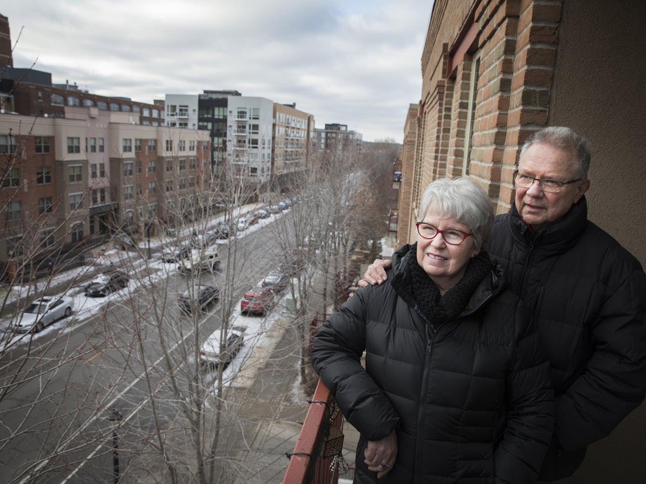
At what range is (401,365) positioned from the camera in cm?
187

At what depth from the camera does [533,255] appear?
2.11m

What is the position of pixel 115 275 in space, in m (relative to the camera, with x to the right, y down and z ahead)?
(-5.14, 0.82, 11.07)

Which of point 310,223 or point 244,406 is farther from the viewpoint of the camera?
point 310,223

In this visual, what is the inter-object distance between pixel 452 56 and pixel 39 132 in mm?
26327

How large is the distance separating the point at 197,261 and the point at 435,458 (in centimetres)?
929

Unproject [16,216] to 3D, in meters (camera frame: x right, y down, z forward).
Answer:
(-14.92, -1.26, 21.69)

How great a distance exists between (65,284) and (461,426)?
22.2 feet

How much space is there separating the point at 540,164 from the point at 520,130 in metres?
0.65

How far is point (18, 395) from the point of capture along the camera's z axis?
12833 mm

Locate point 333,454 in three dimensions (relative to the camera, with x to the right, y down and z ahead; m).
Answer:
(0.05, 1.05, 2.22)

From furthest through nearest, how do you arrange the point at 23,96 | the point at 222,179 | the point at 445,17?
1. the point at 23,96
2. the point at 222,179
3. the point at 445,17

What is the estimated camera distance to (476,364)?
1.78 meters

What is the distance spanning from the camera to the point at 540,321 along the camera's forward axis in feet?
6.76

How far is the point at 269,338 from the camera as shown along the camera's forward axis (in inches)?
691

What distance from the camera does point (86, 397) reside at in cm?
593

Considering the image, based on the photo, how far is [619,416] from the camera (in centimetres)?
186

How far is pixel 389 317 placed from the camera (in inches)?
76.6

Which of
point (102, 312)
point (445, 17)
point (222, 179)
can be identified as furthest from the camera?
point (222, 179)

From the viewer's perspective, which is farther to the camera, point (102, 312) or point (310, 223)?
point (310, 223)

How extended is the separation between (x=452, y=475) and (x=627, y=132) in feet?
6.78

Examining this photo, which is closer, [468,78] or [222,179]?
[468,78]

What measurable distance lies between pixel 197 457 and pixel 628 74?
950cm
